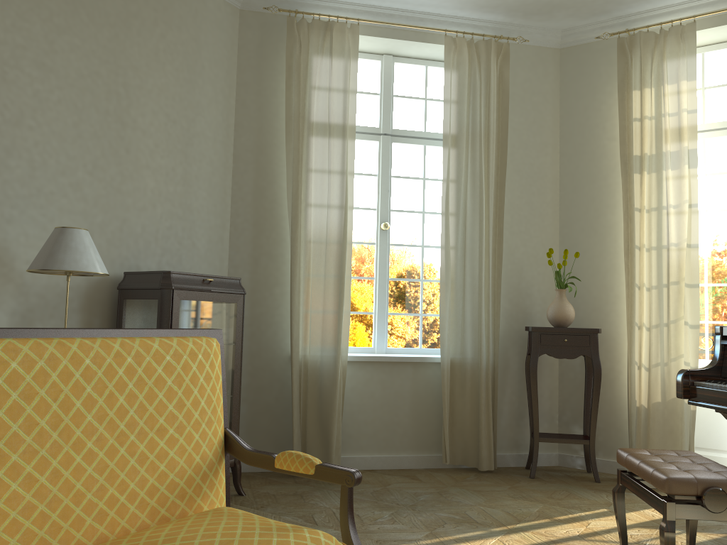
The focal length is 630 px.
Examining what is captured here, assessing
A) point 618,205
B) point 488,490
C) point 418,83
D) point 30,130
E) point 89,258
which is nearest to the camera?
point 89,258

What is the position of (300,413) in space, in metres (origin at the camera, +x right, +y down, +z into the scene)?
(-0.46, 1.03, 4.58)

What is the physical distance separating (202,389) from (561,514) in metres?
2.70

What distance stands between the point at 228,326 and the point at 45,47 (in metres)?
1.91

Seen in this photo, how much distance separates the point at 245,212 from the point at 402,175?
4.63ft

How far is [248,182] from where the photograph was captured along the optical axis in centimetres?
477

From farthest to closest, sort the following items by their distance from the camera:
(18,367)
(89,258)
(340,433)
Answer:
(340,433) > (89,258) > (18,367)

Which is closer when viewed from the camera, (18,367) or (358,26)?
(18,367)

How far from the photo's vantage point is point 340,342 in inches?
179

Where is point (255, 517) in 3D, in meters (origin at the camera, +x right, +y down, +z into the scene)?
(-0.30, 0.69, 1.76)

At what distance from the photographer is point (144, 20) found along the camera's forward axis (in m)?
4.11

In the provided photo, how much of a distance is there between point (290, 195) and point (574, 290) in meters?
2.42

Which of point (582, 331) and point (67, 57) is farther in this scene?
point (582, 331)

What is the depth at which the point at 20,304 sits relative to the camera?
3409 mm

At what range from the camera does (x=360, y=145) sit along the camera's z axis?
5291 mm

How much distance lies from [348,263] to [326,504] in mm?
1721

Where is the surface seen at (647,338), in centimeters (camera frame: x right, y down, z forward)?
(208, 49, 462)

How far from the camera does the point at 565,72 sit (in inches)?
210

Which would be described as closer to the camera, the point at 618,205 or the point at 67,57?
the point at 67,57

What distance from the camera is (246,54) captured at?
190 inches

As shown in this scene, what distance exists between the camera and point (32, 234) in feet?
11.4

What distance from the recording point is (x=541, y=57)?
533 cm

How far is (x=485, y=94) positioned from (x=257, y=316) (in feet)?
8.21
